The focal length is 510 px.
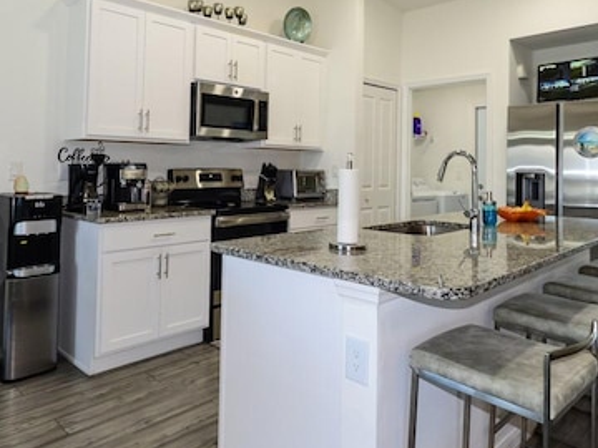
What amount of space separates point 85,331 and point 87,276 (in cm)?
33

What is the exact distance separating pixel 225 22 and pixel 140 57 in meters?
0.87

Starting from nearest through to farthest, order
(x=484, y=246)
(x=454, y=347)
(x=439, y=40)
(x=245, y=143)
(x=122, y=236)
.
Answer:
(x=454, y=347)
(x=484, y=246)
(x=122, y=236)
(x=245, y=143)
(x=439, y=40)

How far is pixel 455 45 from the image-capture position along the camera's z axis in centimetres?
503

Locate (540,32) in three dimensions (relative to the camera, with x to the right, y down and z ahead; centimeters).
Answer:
(199, -162, 457)

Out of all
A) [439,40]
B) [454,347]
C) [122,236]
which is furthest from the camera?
[439,40]

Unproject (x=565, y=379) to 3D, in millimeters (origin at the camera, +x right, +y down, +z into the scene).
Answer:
(701, 415, 1488)

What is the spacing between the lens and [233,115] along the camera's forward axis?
3849mm

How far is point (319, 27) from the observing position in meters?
4.74

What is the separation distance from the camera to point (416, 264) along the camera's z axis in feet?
5.33

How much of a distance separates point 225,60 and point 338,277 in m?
2.77

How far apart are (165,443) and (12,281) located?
50.6 inches

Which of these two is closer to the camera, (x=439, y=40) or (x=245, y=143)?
(x=245, y=143)

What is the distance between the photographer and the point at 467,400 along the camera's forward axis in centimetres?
187

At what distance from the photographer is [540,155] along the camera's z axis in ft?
14.5

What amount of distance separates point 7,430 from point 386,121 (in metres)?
4.20

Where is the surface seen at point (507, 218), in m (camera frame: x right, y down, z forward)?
(1.16, -0.04, 3.09)

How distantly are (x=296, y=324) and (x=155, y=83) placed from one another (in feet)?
7.53

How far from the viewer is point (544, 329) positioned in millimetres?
2053

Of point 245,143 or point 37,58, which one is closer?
point 37,58

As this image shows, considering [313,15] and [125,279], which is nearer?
[125,279]

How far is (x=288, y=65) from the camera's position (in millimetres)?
4331

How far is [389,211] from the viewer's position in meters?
5.37
